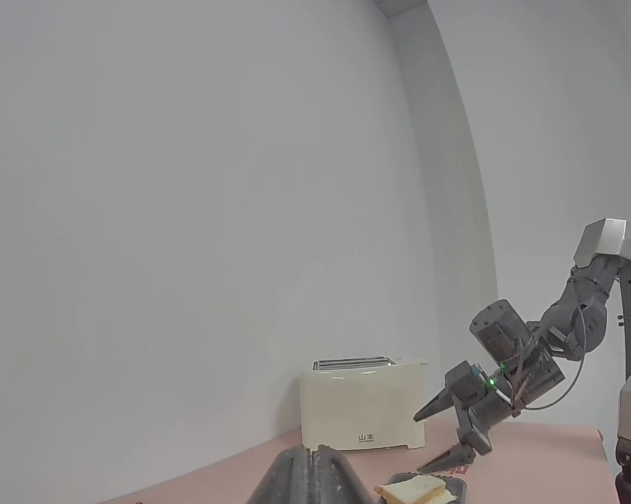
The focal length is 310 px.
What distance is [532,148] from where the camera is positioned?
1.21 m

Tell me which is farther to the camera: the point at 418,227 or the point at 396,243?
the point at 418,227

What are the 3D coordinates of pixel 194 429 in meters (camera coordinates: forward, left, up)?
(0.447, 0.203, -0.293)

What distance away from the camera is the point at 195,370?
1.566ft

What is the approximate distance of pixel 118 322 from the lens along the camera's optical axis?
400 millimetres

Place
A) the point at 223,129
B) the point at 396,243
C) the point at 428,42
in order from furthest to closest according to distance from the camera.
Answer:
the point at 428,42 → the point at 396,243 → the point at 223,129

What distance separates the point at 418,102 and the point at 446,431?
1.71 meters

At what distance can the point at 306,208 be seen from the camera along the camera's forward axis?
2.595ft

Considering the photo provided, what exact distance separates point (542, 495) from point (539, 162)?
4.374ft

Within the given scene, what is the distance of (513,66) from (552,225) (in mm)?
801

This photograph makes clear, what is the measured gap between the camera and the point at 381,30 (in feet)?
5.50

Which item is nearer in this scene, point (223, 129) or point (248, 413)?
point (248, 413)

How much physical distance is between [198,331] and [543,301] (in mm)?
1298

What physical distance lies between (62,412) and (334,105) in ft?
3.52

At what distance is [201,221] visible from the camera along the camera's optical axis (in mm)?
550

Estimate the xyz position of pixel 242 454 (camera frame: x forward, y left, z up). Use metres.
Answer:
(0.497, 0.136, -0.374)

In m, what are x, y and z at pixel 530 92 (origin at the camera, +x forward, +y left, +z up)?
(1.219, -0.988, 0.767)

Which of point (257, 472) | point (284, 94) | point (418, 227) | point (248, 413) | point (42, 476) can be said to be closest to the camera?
point (42, 476)

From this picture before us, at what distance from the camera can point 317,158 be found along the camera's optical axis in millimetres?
872

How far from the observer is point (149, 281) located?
45.1 cm

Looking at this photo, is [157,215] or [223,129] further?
[223,129]

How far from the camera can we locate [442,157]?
61.77 inches

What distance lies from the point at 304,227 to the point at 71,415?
0.61 metres
